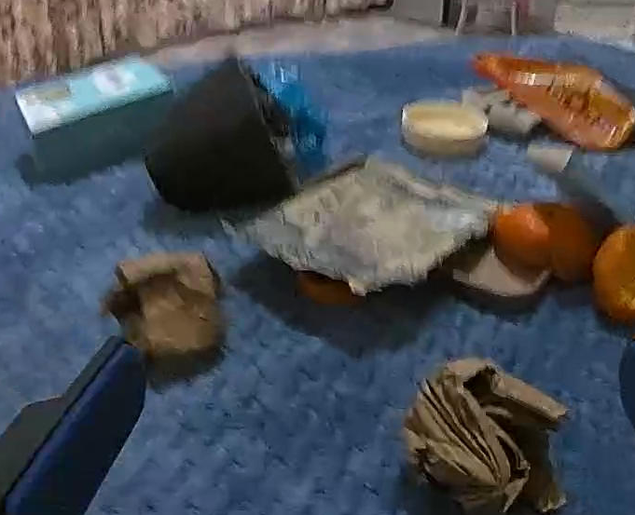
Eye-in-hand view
farther from camera: the surface at (x=543, y=196) than the surface at (x=227, y=306)? Answer yes or no. Yes
the depth at the surface at (x=14, y=278)? 11 inches
Please tell me the depth of the surface at (x=486, y=180) as seen from the camera. 14 inches
